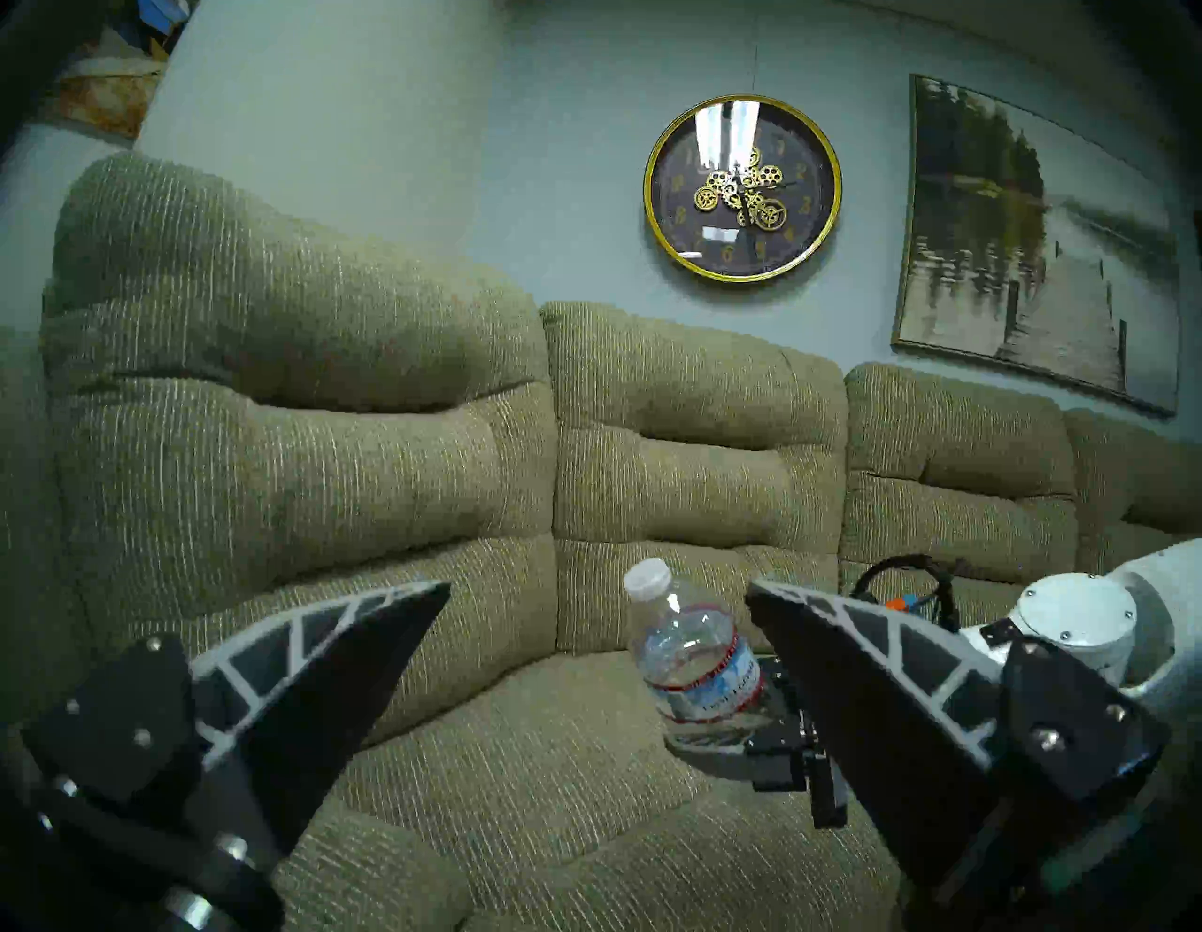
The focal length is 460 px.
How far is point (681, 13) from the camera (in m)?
1.30
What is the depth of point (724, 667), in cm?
24.4
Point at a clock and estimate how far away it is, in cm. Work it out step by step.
Pixel: (740, 182)
Endpoints: (643, 188), (841, 188)
Apparent span = 841 - 643 = 198 px
Physical span: about 59.6 cm
Depth = focal length * physical span / apparent span = 460 * 59.6 / 198 = 138.5 cm
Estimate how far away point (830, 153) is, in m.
1.22
